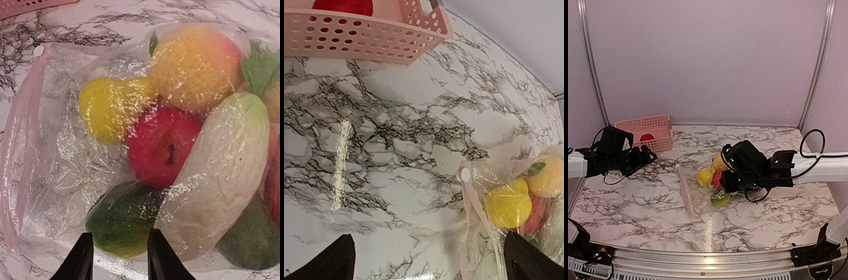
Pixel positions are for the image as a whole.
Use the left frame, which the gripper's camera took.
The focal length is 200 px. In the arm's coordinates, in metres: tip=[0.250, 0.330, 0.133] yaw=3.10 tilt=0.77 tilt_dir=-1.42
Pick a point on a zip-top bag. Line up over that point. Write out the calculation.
Zip-top bag: at (44, 163)
Spot straight below the gripper: (130, 225)
Gap right in the picture ≈ -0.116 m
Gap up in the picture ≈ 0.061 m
Picture right, in the arm's axes = (cos(yaw), sin(yaw)) = (cos(3.10), sin(3.10)) = (-0.999, 0.042)
Picture up, in the arm's axes = (-sin(yaw), cos(yaw)) = (-0.042, -0.999)
Move = gap right * picture right + gap up * picture up = -0.116 * (-0.999, 0.042) + 0.061 * (-0.042, -0.999) = (0.113, -0.066) m
Goal = tip + move = (0.250, 0.330) + (0.113, -0.066) = (0.363, 0.264) m
Length of the move = sqrt(0.113^2 + (-0.066)^2) = 0.131 m
Lined up to begin with (within 0.02 m)? 0.131 >= 0.02, so no
